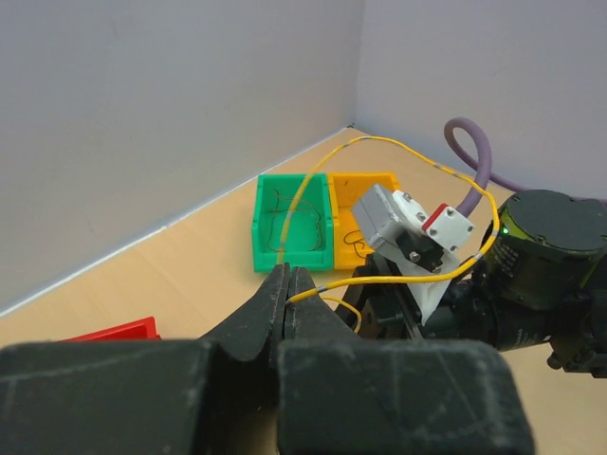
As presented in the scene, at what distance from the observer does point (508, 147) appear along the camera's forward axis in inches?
28.59

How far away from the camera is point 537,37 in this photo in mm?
610

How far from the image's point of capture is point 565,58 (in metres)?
0.597

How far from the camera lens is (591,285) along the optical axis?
23.1cm

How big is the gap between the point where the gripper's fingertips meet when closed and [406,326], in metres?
0.109

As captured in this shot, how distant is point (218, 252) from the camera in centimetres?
62.3

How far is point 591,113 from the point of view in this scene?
608mm

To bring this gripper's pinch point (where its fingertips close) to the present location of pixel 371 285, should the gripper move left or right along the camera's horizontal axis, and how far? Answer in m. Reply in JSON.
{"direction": "right", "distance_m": 0.049}

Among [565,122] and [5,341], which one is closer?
[5,341]

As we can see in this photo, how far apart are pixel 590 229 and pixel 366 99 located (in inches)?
30.58

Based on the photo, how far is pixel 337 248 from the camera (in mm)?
554

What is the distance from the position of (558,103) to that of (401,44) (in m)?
0.327

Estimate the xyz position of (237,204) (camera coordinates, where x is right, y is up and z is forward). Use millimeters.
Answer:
(-133, 56, 721)

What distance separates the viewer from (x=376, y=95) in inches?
34.97

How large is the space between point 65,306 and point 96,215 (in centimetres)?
14.4

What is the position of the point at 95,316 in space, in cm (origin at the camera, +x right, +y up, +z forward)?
(-30.4, -12.0, 53.1)

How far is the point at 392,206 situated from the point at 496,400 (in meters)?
0.184

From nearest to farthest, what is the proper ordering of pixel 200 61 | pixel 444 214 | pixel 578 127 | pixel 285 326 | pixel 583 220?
pixel 285 326 < pixel 444 214 < pixel 583 220 < pixel 200 61 < pixel 578 127

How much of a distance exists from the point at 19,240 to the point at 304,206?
1.446ft

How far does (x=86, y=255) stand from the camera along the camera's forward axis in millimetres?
600

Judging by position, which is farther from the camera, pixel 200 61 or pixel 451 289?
pixel 200 61

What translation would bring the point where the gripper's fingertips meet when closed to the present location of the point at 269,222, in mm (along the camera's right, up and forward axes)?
(-59, 36, 519)

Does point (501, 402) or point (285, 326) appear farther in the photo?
point (285, 326)

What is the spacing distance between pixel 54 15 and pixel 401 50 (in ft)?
2.061

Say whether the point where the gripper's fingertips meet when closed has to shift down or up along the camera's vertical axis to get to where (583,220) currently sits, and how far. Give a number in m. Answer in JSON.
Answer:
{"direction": "up", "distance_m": 0.024}

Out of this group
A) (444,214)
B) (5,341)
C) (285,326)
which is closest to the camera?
(285,326)

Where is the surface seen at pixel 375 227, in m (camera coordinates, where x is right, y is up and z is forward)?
(0.039, 0.003, 0.212)
